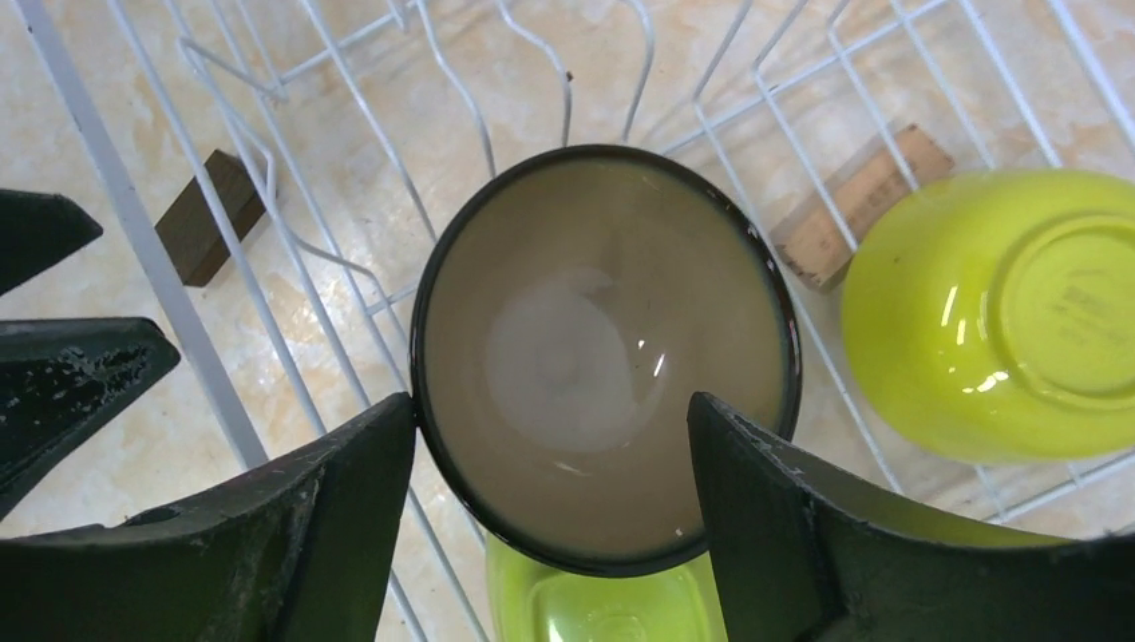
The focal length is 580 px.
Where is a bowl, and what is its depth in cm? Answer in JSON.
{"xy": [991, 284], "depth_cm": 17.6}
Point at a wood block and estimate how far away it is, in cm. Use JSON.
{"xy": [186, 226], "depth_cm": 26.6}
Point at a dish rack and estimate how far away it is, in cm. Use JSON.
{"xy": [821, 70], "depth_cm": 25.5}
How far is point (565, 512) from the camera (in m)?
0.15
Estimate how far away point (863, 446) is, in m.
0.25
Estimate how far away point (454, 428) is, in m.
0.15
